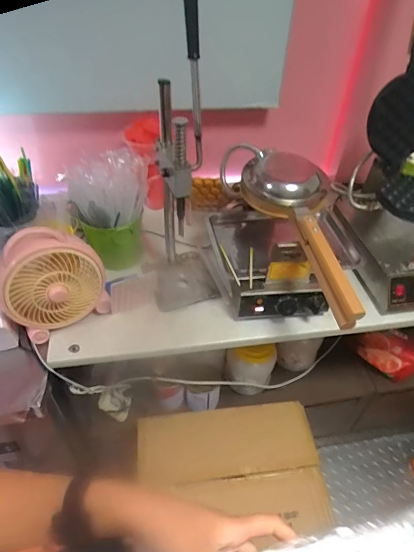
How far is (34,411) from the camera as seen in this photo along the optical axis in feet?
2.507

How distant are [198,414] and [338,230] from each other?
2.059ft

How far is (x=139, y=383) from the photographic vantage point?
3.471ft

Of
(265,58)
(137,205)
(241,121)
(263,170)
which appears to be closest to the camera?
(263,170)

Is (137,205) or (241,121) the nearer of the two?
(137,205)

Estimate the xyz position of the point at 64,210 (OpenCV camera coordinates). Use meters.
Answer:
(-0.335, -0.152, 0.937)

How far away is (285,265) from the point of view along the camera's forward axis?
2.708 ft

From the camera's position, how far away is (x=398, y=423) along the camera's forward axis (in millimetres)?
1429

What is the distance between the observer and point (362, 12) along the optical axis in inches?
40.94

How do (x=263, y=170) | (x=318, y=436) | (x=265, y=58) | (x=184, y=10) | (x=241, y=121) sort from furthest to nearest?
(x=318, y=436)
(x=241, y=121)
(x=265, y=58)
(x=263, y=170)
(x=184, y=10)

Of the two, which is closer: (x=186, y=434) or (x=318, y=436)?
(x=186, y=434)

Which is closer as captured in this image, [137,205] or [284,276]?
[284,276]

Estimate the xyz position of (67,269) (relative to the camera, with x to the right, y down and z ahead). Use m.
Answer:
(-0.276, -0.011, 0.784)

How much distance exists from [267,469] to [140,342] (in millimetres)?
447

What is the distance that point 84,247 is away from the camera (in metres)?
0.818

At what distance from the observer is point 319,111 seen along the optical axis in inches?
51.04

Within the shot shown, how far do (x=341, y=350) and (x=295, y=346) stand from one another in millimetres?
210

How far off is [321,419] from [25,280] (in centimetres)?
101.2

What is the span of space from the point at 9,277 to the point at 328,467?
4.262 ft

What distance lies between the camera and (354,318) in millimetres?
640

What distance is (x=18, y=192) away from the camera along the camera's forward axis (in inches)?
36.00

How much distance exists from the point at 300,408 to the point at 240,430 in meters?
0.173

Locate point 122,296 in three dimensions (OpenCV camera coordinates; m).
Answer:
(-0.194, 0.049, 0.902)
